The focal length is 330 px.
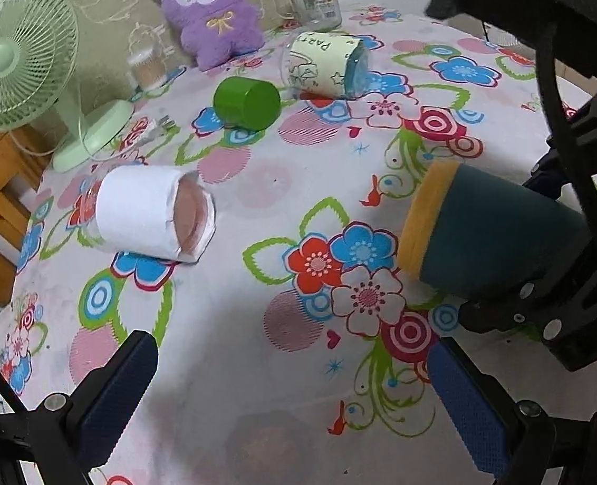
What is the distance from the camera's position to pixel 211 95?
38.8cm

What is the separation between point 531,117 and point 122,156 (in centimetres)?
46.1

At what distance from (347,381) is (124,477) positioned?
0.147m

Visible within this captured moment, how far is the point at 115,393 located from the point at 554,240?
6.70 inches

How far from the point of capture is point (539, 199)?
123 mm

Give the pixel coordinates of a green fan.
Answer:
(8,58)

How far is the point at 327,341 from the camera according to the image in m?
0.166

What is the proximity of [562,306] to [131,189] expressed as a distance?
22.9 centimetres

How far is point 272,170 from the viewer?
0.258 m

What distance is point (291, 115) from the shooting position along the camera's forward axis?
11.87 inches

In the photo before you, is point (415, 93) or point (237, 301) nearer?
point (237, 301)

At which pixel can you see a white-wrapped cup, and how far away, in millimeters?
(153, 216), 182 millimeters

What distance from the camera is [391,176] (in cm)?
22.3

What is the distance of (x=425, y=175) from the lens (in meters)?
0.146

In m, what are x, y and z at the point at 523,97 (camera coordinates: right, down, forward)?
(0.230, -0.146, 0.246)

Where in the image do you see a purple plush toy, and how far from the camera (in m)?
(211, 8), 0.389 m

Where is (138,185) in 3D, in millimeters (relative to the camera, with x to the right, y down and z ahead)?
(-103, -37, 189)

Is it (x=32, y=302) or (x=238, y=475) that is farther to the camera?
(x=32, y=302)

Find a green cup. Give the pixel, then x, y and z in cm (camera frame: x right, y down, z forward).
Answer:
[248,103], at (-4.5, -12.5, 27.1)

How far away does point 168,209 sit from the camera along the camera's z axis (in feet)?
0.591

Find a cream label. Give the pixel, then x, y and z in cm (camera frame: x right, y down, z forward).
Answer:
[329,66], at (2.9, -15.9, 26.1)

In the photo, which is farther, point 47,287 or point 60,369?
point 47,287
